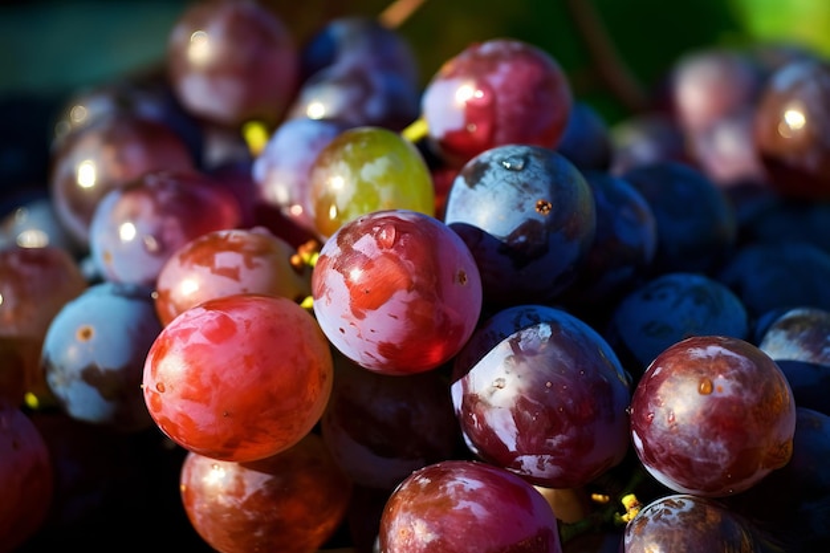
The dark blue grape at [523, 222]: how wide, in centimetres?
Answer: 1.8 centimetres
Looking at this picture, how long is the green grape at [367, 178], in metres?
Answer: 0.016 metres
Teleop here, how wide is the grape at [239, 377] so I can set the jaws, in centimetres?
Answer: 1.9 centimetres
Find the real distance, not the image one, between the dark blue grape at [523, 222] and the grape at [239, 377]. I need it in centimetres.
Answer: 4.2 centimetres
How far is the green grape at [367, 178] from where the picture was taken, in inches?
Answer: 6.9 inches
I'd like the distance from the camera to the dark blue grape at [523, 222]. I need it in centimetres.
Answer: 16.9 centimetres
